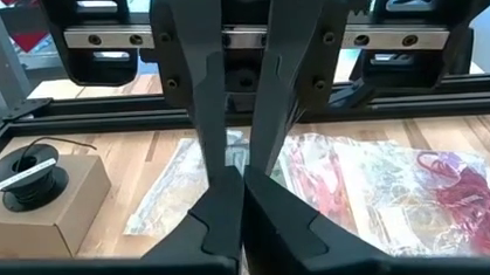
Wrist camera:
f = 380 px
hand-frame displacement to the small cardboard box at (x=40, y=233) = left 17.3 cm / down 17.1 cm / forward 20.8 cm
